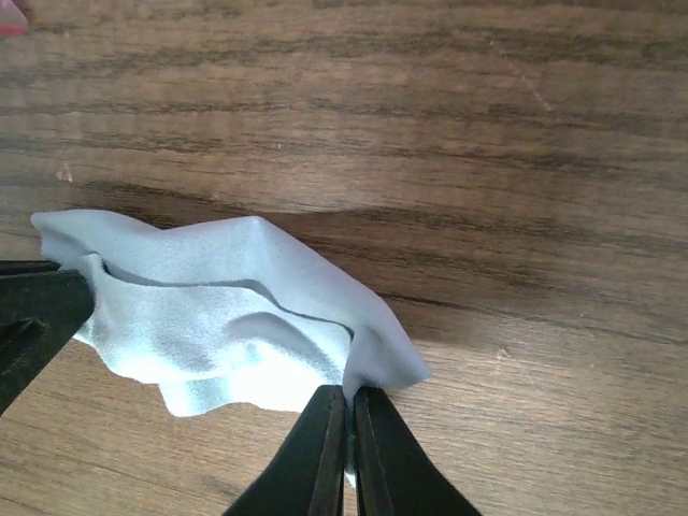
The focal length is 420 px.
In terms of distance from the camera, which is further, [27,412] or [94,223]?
[27,412]

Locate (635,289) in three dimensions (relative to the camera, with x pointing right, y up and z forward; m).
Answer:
(0.067, -0.007, 0.095)

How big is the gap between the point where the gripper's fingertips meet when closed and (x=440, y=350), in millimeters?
32

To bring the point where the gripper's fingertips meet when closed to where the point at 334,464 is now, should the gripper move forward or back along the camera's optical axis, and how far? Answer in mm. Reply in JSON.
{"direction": "back", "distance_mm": 27}

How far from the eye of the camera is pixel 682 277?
9.2 cm

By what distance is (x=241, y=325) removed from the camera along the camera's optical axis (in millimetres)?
120

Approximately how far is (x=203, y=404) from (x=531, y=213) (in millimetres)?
110

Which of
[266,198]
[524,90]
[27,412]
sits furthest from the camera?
[27,412]

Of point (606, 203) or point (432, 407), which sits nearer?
point (606, 203)

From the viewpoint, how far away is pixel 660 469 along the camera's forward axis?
0.109m

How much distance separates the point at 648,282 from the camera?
0.094 m

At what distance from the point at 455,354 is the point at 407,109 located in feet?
0.209

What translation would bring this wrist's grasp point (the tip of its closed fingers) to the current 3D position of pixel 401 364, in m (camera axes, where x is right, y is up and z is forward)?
(0.014, 0.007, 0.014)

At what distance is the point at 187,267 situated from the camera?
0.119 metres

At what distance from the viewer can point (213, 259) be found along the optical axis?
4.58 inches

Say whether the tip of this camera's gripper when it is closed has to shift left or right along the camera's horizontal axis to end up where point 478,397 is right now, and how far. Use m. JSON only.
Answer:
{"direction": "right", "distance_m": 0.036}

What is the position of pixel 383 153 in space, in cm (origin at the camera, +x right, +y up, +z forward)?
(1.0, 2.5, 9.8)

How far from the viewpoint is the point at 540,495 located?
12.1 centimetres

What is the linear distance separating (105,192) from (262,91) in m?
0.058

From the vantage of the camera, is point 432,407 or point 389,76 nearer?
point 389,76

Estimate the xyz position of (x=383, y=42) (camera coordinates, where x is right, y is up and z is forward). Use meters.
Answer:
(0.009, 0.047, 0.090)

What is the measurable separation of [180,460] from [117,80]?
13.0cm

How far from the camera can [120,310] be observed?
0.406 ft

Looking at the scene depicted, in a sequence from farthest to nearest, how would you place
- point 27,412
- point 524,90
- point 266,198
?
point 27,412 → point 266,198 → point 524,90

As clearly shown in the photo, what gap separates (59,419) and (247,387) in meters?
0.094

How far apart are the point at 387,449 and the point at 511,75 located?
3.01 inches

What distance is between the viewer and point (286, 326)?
117 mm
